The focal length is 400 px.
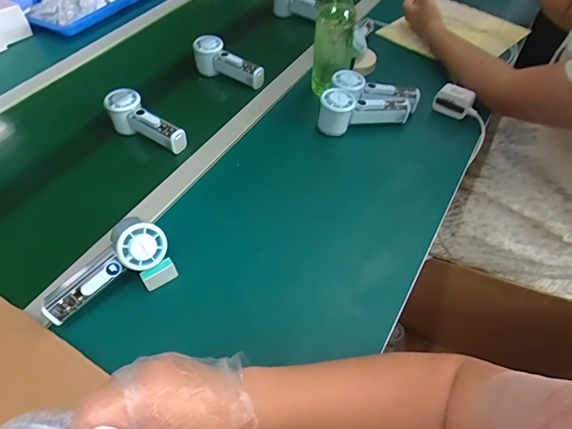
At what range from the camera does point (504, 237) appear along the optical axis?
31.39 inches

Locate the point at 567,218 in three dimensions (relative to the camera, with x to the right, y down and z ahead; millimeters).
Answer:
(541, 8, 771)

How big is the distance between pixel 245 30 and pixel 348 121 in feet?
2.071

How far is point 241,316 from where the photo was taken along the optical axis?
3.007 ft

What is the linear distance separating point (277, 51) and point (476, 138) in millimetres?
633

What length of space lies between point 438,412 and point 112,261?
14.92 inches

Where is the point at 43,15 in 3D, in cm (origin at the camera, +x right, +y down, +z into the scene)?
(-54.7, -44.9, 90.5)

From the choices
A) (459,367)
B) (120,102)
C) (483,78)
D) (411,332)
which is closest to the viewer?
(459,367)

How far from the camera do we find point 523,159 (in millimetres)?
826

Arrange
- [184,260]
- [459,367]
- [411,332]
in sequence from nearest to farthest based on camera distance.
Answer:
[459,367], [184,260], [411,332]

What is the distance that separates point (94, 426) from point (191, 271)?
0.611 meters

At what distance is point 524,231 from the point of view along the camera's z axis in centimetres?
79.1

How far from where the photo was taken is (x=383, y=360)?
0.378 m

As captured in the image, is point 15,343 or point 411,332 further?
point 411,332

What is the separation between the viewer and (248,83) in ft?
2.512

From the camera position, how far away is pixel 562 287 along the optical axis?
85.9 centimetres

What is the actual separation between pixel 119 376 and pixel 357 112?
521 mm

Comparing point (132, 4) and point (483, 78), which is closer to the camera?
point (483, 78)

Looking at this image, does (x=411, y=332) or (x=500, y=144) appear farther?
(x=411, y=332)

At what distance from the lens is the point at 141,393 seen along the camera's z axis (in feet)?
0.932

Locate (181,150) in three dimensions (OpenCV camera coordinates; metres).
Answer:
(-0.171, -0.106, 0.657)

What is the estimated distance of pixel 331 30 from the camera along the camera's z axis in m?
0.640

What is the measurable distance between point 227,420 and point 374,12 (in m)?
1.018
